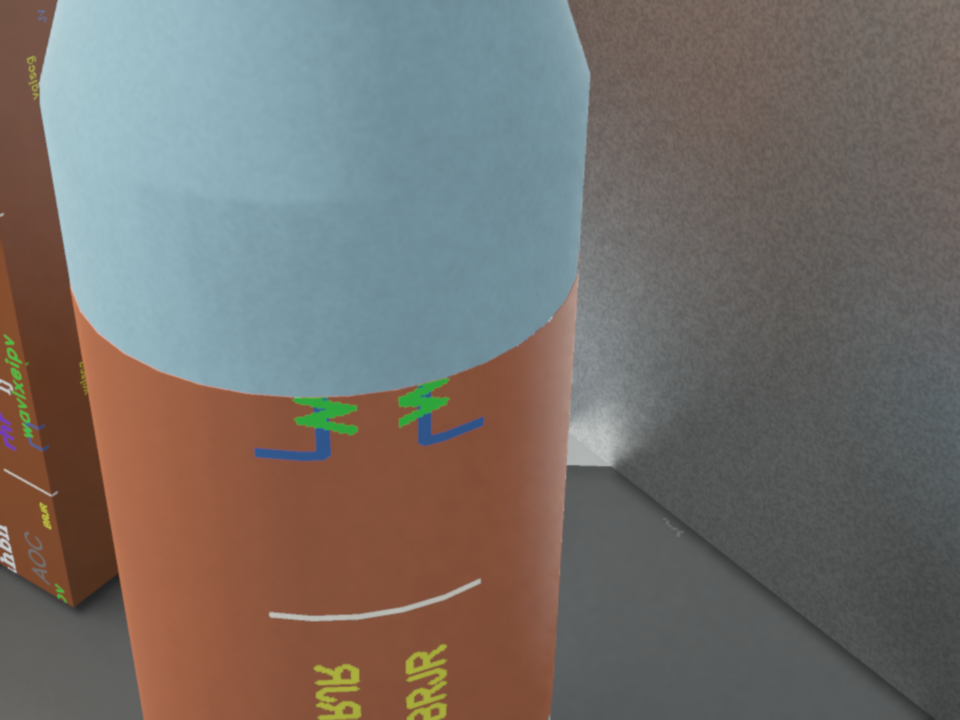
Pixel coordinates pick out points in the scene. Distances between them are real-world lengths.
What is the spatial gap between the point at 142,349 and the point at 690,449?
0.16 m

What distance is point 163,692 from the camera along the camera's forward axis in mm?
193

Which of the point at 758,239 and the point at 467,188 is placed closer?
the point at 467,188

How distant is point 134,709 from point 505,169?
0.523ft

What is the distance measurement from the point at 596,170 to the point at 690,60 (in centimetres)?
3.8

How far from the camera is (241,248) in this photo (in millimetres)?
144

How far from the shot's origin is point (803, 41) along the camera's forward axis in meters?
0.24

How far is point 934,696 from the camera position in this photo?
0.869ft

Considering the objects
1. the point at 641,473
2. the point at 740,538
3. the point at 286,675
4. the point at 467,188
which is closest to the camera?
the point at 467,188

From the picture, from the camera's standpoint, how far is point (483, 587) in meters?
0.18

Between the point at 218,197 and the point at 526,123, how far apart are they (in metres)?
0.03

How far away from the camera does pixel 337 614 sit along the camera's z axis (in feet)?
0.56

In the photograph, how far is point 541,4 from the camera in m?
0.15

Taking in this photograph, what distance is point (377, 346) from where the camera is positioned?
0.495 ft

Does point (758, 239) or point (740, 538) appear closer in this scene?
point (758, 239)

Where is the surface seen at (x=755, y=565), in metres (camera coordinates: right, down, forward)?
(0.054, 0.041, 0.294)

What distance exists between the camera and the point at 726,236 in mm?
268

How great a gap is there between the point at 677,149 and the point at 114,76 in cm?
14.7

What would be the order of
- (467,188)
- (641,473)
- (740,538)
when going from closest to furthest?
(467,188), (740,538), (641,473)

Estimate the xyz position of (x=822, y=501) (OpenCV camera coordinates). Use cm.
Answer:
(6.2, 2.6, 27.2)

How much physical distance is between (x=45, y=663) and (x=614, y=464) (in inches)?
4.88

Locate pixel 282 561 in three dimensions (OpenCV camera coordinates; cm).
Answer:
(-2.2, 2.3, 16.7)
